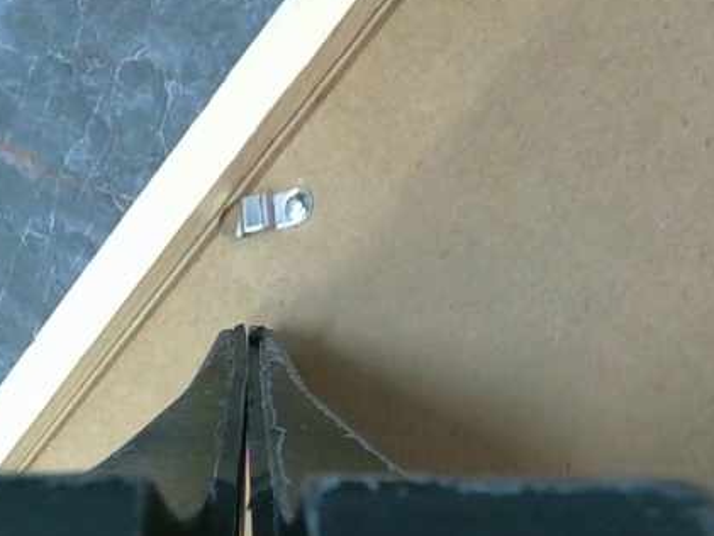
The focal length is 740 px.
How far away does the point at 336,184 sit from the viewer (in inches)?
5.97

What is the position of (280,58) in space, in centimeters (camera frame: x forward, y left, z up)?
(14.9, 1.6, 4.3)

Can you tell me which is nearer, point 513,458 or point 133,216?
point 513,458

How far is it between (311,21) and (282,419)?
8.7 centimetres

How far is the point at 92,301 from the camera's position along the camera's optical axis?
17.0 cm

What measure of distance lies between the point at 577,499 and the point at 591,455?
0.327ft

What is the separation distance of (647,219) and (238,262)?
0.080 m

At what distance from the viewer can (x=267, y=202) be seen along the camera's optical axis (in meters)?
0.156

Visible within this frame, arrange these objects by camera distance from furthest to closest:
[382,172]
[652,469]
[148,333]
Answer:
[148,333] > [382,172] > [652,469]

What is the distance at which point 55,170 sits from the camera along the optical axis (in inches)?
7.97

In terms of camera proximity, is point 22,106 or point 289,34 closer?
point 289,34

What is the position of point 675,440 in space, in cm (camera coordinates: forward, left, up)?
(12.4, -5.0, -2.7)

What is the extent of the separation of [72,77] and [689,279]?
16.5 cm

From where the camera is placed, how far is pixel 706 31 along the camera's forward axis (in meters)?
0.127

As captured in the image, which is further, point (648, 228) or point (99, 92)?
point (99, 92)

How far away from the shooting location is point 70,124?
201 mm

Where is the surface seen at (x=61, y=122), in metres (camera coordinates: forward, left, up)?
(0.203, 0.086, 0.042)

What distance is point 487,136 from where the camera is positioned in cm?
13.9

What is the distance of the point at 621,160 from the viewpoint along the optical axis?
0.426 feet

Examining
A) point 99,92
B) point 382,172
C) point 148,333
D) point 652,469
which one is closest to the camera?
point 652,469

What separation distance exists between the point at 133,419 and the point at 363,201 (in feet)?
0.250

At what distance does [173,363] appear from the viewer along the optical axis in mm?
165

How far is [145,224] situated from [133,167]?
0.033m
